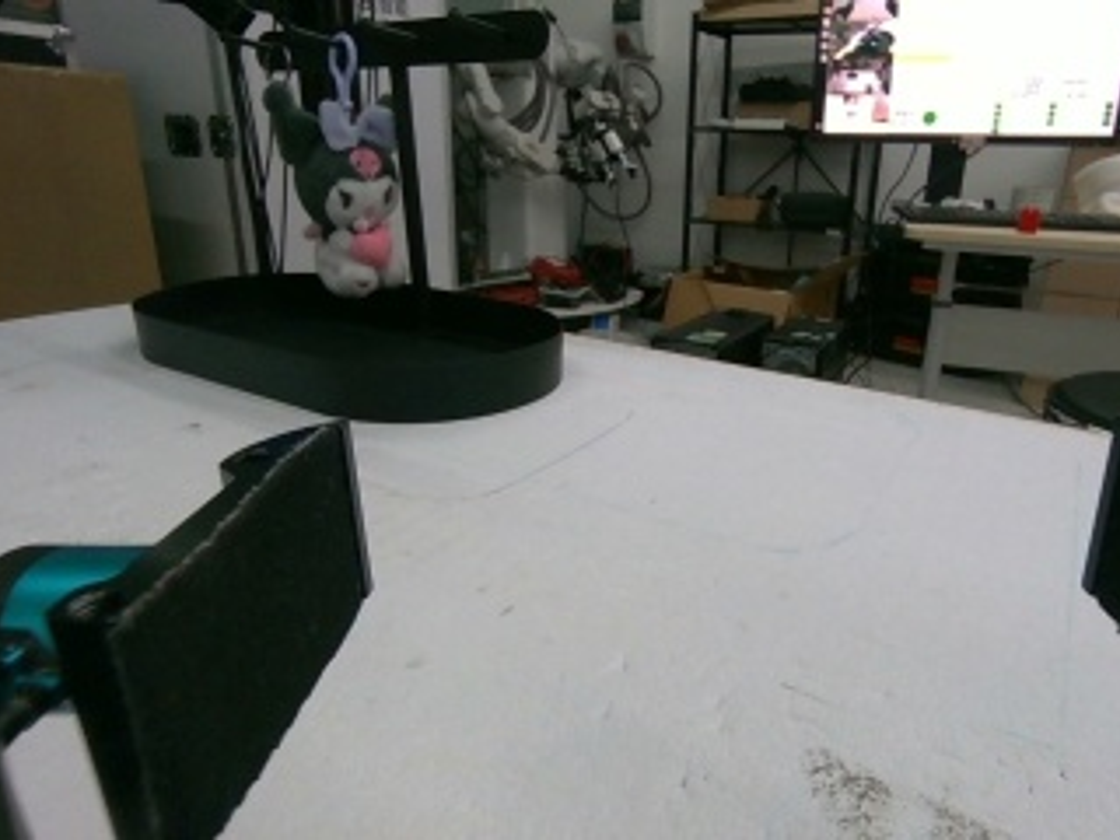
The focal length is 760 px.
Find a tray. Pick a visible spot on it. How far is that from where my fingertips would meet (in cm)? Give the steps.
Where the fingertips would meet: pixel (704, 463), depth ≈ 11.2 cm
Tray: pixel (316, 365), depth ≈ 37.0 cm
Forward = object depth − fingertip depth = 37.0 − 11.2 = 25.8 cm
Right of the fingertips ≈ -16.8 cm
Down from the fingertips ≈ -3.2 cm
Straight-line distance = √(forward² + right² + down²) = √(25.8² + (-16.8)² + (-3.2)²) = 31.0 cm
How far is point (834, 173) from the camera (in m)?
3.078
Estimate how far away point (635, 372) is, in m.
0.463
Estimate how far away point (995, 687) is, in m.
0.202
